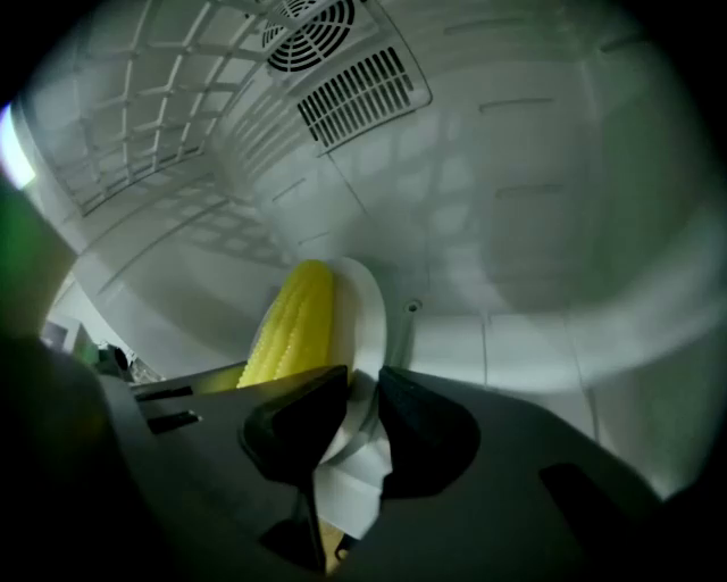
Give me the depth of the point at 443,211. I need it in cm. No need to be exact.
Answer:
12 centimetres
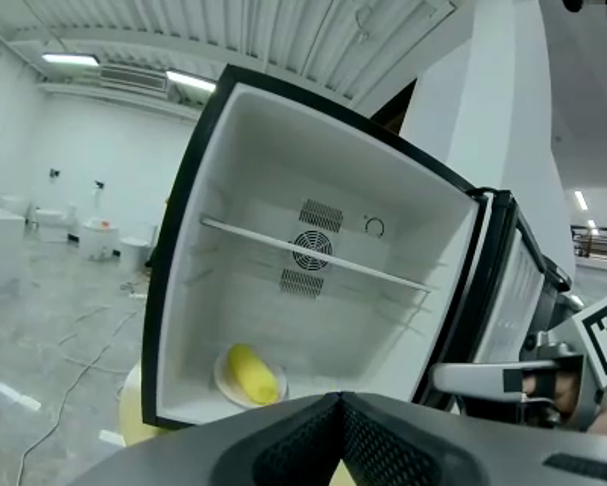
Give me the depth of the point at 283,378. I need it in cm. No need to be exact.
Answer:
39 centimetres
